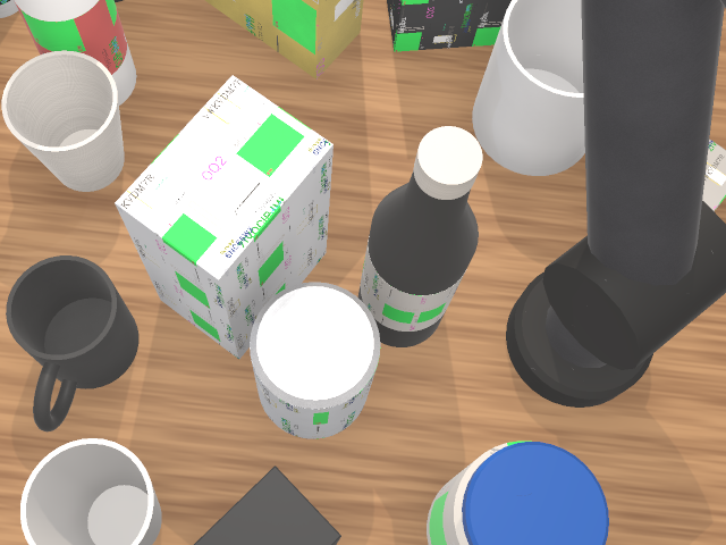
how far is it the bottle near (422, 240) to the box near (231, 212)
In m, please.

0.100 meters

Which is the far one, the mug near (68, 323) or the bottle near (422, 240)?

The mug

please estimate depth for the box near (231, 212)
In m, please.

0.478 meters

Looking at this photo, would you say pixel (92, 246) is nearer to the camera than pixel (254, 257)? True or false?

False

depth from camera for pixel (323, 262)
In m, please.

0.649 meters

